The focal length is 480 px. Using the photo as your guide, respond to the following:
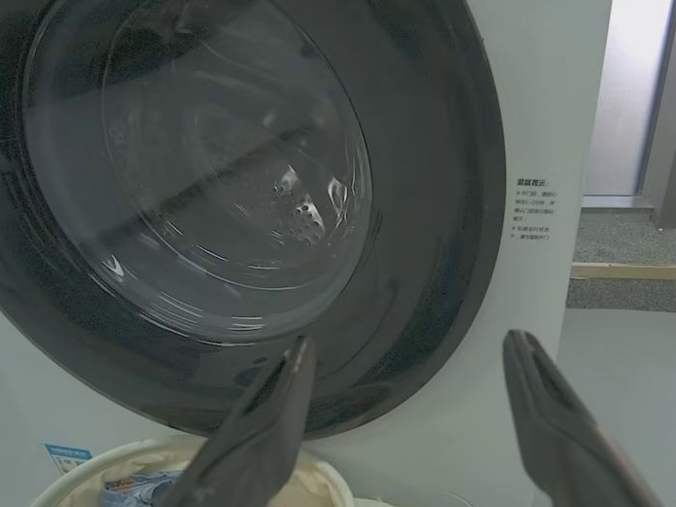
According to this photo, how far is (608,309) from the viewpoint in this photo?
1021 mm

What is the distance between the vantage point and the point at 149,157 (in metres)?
0.461

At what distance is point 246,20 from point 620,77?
3.727ft

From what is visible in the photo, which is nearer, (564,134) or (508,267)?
(564,134)

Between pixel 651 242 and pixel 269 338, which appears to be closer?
pixel 269 338

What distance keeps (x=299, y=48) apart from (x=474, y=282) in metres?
0.203

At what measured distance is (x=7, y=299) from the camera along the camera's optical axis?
470mm

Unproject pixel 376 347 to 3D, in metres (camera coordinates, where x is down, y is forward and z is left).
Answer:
(0.076, 0.380, -0.031)

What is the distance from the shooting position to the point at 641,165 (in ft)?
3.968

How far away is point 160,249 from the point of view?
49.9cm

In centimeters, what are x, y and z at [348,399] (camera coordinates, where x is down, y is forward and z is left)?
(12.4, 40.5, -0.9)

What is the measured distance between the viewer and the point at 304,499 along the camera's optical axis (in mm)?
484

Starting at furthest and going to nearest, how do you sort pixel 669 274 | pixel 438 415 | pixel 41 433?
pixel 669 274, pixel 41 433, pixel 438 415

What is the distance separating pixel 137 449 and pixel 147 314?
0.147m

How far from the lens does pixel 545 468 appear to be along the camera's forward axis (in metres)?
0.079

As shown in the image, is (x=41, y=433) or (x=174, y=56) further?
(x=41, y=433)

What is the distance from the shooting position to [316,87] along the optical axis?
14.12 inches

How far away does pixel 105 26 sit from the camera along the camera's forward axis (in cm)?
39.6

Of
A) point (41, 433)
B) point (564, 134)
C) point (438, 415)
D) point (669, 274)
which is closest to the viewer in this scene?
point (564, 134)

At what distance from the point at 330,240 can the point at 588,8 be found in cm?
25.5

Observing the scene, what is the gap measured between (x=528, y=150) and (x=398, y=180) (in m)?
0.093

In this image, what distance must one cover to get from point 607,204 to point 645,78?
1.072 ft

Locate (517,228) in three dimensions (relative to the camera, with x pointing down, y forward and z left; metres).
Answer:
(-0.019, 0.346, -0.134)
